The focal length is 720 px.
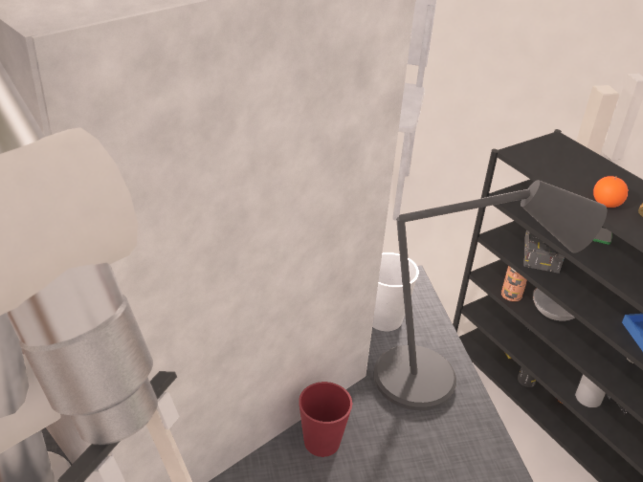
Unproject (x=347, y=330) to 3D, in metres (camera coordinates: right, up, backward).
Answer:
(0.039, -0.132, -1.068)

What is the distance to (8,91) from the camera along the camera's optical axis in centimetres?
46.3

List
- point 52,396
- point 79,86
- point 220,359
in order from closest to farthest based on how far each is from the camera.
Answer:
1. point 52,396
2. point 79,86
3. point 220,359

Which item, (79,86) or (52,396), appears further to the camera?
(79,86)

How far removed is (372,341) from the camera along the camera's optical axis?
1245 millimetres

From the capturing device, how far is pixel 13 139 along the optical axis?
440mm

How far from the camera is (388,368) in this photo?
46.17 inches

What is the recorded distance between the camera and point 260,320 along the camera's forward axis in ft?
2.981

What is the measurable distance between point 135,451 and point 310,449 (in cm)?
28.0

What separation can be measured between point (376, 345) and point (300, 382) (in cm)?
22.8

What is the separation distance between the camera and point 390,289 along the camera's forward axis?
119.3 centimetres

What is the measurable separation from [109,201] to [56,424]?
66.3 centimetres

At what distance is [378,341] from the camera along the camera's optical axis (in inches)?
49.05

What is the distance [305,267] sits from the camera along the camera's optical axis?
36.15 inches

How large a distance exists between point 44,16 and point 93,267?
0.795 ft

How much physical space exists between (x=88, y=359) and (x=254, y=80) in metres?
0.351

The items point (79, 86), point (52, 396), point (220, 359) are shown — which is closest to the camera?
point (52, 396)

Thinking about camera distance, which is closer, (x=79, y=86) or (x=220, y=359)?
(x=79, y=86)

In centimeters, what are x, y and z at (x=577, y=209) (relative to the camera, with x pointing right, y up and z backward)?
(32.2, 3.9, -90.7)

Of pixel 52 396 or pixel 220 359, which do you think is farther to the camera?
pixel 220 359

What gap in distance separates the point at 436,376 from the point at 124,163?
691 millimetres

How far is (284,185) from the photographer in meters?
0.813

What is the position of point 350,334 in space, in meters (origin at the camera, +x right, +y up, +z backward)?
(0.044, -0.139, -1.080)
